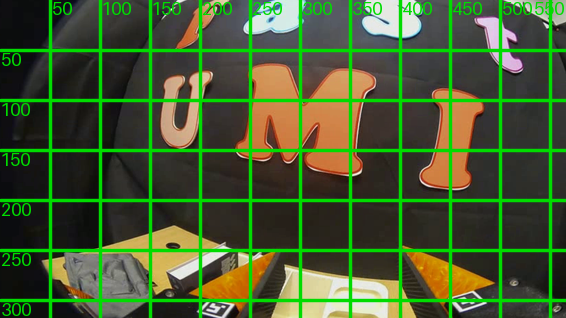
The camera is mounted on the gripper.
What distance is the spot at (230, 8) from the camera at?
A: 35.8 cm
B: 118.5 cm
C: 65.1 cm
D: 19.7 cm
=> C
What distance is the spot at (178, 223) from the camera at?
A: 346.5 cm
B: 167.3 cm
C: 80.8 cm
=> C
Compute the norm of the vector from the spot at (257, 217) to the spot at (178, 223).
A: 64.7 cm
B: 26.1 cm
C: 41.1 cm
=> C
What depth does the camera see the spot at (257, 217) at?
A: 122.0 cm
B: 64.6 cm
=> B
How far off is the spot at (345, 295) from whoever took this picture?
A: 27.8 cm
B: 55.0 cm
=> A
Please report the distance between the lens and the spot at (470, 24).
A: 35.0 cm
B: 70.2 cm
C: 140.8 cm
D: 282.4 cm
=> A
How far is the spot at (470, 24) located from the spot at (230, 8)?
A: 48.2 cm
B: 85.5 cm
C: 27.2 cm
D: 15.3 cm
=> B
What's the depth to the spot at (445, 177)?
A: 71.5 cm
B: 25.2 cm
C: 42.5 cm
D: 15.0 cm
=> C
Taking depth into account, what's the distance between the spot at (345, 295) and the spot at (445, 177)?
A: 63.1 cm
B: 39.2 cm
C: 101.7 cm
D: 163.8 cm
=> B
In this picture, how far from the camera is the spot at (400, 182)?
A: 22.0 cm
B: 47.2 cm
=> B
